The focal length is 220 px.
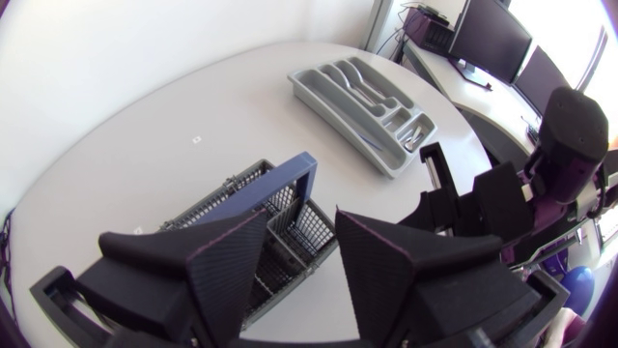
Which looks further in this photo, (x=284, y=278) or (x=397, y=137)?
(x=397, y=137)

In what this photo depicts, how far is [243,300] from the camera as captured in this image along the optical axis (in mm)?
83

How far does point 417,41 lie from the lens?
1010mm

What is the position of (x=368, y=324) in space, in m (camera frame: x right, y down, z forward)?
(0.028, 0.067, 0.067)

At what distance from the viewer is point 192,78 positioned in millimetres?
570

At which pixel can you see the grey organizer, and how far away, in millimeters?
(372,97), 600 millimeters

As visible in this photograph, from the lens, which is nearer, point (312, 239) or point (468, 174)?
point (312, 239)

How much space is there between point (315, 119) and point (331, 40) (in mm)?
714

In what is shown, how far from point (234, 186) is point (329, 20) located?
3.103 feet

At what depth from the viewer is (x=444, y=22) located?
2.914ft

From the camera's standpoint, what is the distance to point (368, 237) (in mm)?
73

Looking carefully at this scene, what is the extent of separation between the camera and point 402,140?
521 mm

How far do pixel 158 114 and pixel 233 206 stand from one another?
47.5 cm

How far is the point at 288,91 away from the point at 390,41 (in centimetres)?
108.6

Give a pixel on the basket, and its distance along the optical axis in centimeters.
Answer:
[241,197], 15.6 centimeters

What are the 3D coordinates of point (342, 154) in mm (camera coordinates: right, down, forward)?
(93, -8, 474)

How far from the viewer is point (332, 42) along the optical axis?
3.364 feet

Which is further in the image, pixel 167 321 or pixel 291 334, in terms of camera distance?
pixel 291 334

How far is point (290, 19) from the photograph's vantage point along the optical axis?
73.1 cm
